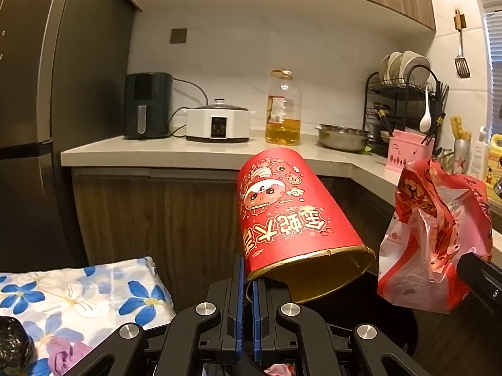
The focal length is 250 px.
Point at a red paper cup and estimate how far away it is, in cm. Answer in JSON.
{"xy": [299, 240], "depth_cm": 10.3}
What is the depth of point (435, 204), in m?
0.143
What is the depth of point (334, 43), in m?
1.077
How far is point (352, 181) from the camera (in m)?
0.742
